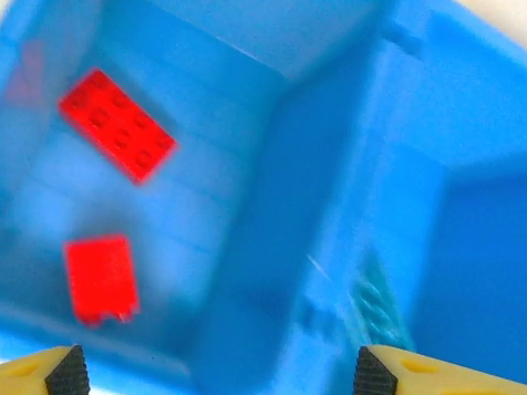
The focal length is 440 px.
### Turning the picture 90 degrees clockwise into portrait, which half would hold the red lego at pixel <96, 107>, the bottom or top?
Top.

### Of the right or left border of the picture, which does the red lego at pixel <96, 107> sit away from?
Right.

